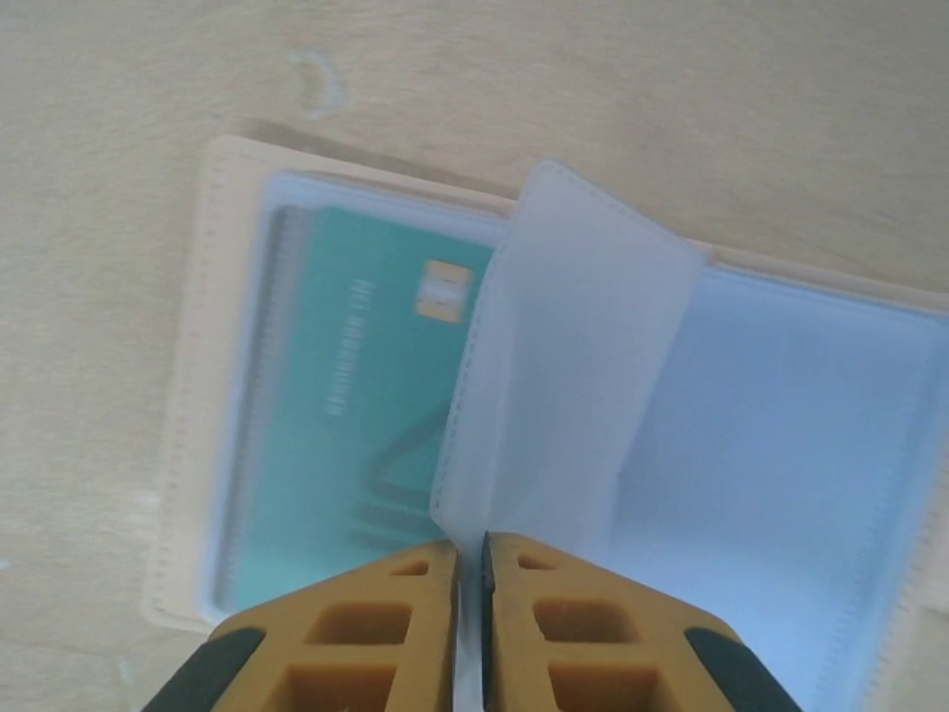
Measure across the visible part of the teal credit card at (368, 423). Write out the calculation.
Actual size ≈ 4.2 cm
Edge pixels: (246, 404), (442, 435)
Apparent size = √((442 - 246)² + (435 - 404)²) = 198 px
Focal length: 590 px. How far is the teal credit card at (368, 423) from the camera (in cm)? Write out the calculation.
Depth = focal length · actual size / apparent size = 590 · 4.2 / 198 = 12.5 cm
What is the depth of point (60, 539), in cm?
13.1
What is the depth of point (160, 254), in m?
0.123
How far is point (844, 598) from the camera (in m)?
0.129
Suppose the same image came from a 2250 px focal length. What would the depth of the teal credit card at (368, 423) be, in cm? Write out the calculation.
Depth = focal length · actual size / apparent size = 2250 · 4.2 / 198 = 47.7 cm
